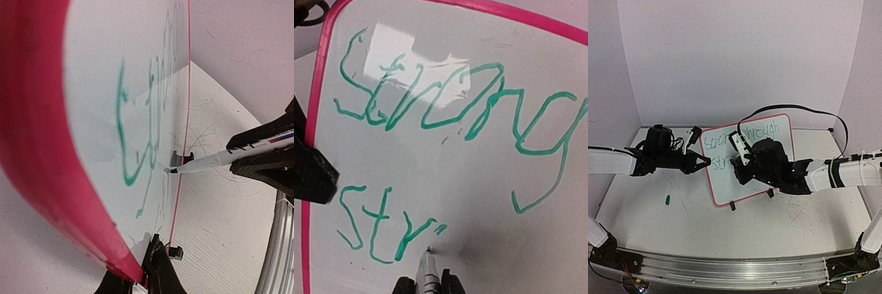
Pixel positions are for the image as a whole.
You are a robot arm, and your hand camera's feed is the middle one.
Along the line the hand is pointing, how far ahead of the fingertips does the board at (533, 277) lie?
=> 0.9 in
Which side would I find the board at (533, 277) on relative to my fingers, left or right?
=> right
